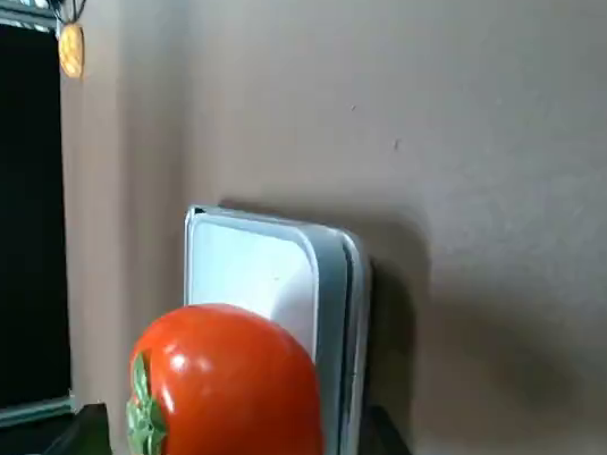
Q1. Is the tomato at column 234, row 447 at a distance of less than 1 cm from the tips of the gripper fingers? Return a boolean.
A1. false

